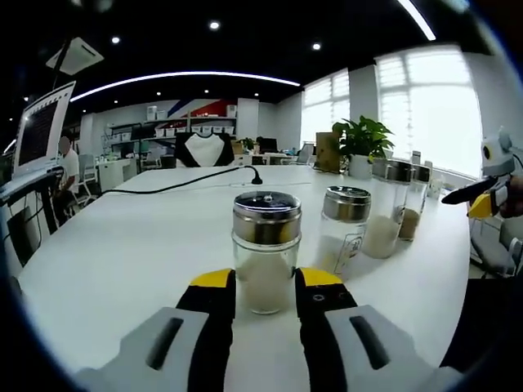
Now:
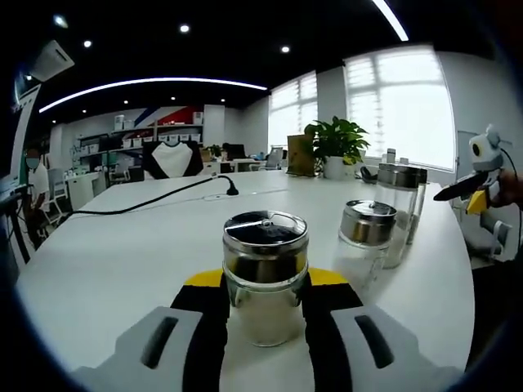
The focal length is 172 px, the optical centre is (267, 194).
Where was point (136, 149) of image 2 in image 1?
[169, 138]
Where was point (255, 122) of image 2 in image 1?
[288, 117]
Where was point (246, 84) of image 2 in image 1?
[279, 80]
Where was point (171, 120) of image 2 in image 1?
[204, 112]
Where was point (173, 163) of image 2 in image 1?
[205, 153]
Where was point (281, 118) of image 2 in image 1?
[314, 115]
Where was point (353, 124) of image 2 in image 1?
[379, 124]
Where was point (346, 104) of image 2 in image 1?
[378, 103]
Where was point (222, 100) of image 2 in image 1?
[256, 94]
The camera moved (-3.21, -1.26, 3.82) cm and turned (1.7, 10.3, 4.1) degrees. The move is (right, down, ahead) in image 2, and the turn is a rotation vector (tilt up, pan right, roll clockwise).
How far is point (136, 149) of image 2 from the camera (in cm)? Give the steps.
Match in image 1: (169, 138)
Lens distortion: too large to triangulate
Depth: about 367.1 cm
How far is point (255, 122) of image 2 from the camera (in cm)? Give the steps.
Match in image 1: (288, 117)
Lens distortion: too large to triangulate
Depth: about 477.9 cm
